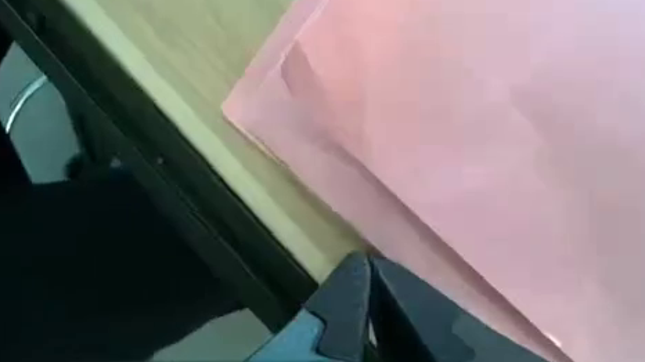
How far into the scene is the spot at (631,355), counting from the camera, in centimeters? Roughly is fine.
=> Depth: 10cm.
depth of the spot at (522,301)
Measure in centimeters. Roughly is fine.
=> About 10cm from the camera.
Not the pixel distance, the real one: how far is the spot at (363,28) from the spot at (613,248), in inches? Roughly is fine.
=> They're about 3in apart.
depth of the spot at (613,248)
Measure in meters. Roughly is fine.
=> Maybe 0.10m.
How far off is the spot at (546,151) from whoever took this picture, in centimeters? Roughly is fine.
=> About 10cm from the camera.
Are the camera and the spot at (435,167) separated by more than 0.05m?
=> yep
